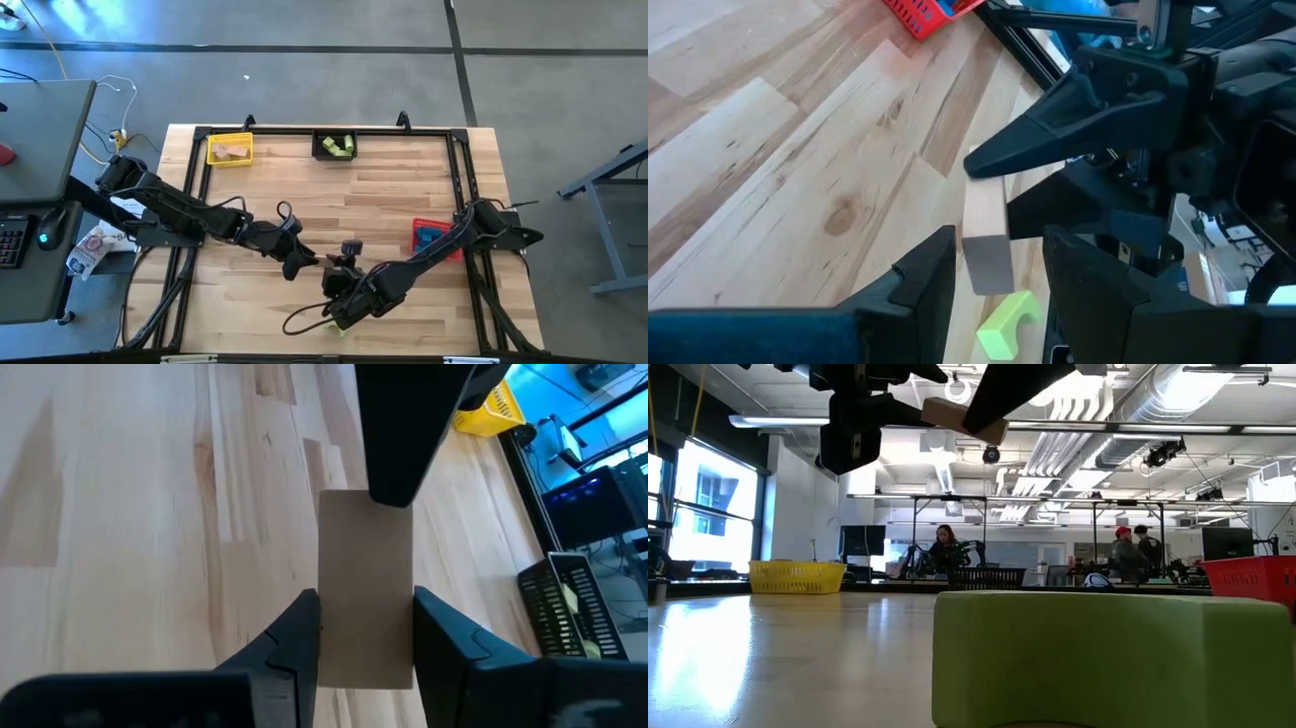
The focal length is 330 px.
Q1. Tell me how far the end effector's fingertips are from the green arch block @ (1008, 323). Give it in mm.
A1. 208

